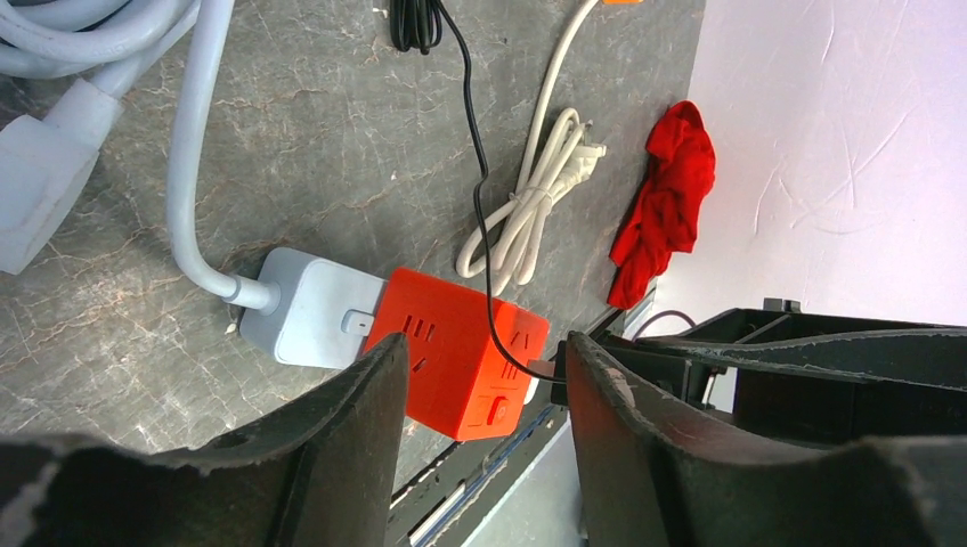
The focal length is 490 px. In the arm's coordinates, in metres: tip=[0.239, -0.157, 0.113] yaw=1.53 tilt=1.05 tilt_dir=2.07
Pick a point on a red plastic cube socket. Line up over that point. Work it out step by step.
Red plastic cube socket: pixel (468, 386)
Going straight down, the gripper lands at: (311, 277)
Error right in the image: about 0.022 m
Error up in the image: about -0.042 m
Image right, in the arm's axes = (cos(yaw), sin(yaw)) = (cos(1.53), sin(1.53)) = (0.041, 0.999)
Image up, in the arm's axes = (-sin(yaw), cos(yaw)) = (-0.999, 0.041)
Move = error right * image right + error up * image up = 0.022 * (0.041, 0.999) + (-0.042) * (-0.999, 0.041) = (0.043, 0.020) m
Goal = tip + move = (0.239, -0.157) + (0.043, 0.020) = (0.282, -0.137) m
Distance to move = sqrt(0.043^2 + 0.020^2) = 0.047 m
Lined up to begin with (within 0.02 m)? 0.047 >= 0.02, so no
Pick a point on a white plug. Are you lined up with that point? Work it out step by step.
White plug: pixel (51, 147)
Going straight down, the gripper lands at: (311, 277)
Error right in the image: about -0.066 m
Error up in the image: about 0.059 m
Image right, in the arm's axes = (cos(yaw), sin(yaw)) = (cos(1.53), sin(1.53)) = (0.041, 0.999)
Image up, in the arm's axes = (-sin(yaw), cos(yaw)) = (-0.999, 0.041)
Move = error right * image right + error up * image up = -0.066 * (0.041, 0.999) + 0.059 * (-0.999, 0.041) = (-0.062, -0.064) m
Goal = tip + move = (0.239, -0.157) + (-0.062, -0.064) = (0.177, -0.221) m
Distance to move = sqrt((-0.062)^2 + (-0.064)^2) = 0.089 m
Lined up (within 0.02 m)? 0.089 >= 0.02, so no
